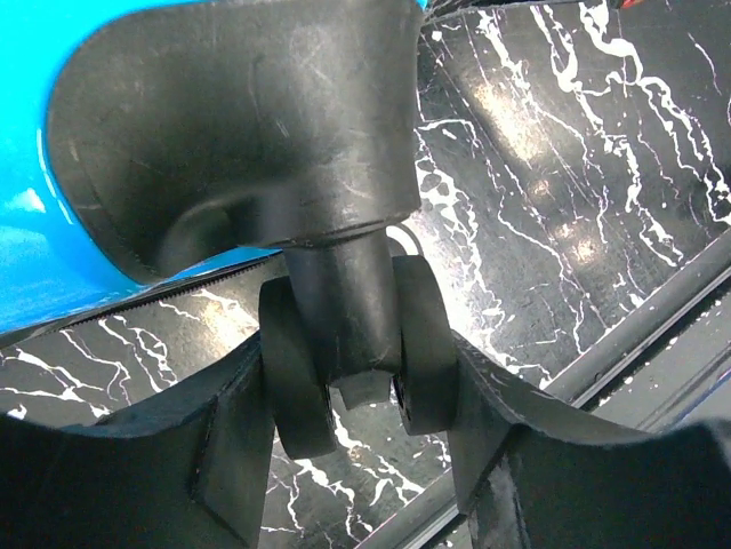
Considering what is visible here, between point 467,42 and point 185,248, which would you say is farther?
point 467,42

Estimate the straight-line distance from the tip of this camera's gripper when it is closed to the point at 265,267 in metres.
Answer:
0.163

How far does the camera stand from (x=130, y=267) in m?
0.088

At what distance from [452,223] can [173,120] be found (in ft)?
0.841

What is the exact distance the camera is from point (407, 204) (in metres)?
0.095

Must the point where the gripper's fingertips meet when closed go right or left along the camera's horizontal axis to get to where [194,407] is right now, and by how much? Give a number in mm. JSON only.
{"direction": "left", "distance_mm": 29}

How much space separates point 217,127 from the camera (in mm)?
80

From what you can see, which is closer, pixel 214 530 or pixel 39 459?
pixel 39 459

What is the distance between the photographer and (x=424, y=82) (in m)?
0.300

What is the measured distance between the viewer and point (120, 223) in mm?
83

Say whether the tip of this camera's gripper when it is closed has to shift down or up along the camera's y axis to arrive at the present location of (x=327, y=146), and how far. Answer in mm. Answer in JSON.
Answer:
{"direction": "up", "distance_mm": 44}

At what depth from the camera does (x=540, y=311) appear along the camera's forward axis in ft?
1.106

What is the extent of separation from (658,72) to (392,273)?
343mm

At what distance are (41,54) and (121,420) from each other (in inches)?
2.33

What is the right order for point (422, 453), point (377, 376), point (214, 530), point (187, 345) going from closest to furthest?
point (214, 530)
point (377, 376)
point (187, 345)
point (422, 453)

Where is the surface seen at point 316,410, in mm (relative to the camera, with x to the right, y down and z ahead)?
(-13, 33, 112)

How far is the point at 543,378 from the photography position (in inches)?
13.58

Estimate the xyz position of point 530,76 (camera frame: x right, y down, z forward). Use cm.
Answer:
(11.6, -14.3, 31.3)

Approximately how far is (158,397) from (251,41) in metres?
0.067

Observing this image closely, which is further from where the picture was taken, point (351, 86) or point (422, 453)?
point (422, 453)

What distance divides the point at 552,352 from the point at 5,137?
1.144 ft

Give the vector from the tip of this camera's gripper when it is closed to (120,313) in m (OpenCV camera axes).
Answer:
(-0.156, 0.003, 0.133)

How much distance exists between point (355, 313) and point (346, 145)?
0.038 meters

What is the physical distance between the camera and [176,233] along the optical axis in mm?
90

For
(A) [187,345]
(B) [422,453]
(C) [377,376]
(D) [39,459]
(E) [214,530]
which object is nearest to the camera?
(D) [39,459]

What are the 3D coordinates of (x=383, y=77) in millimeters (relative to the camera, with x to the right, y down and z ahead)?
(3, -38, 84)

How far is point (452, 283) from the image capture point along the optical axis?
1.054 ft
